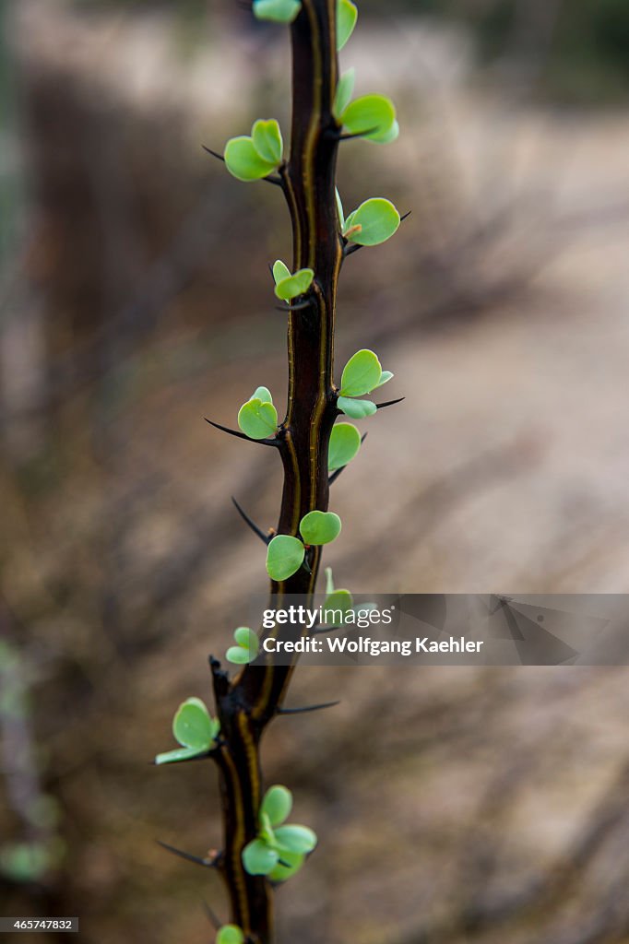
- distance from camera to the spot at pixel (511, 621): 321 mm
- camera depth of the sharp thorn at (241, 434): 266 mm
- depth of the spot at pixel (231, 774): 305 mm
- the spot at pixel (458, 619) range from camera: 336 mm
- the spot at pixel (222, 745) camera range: 298 mm
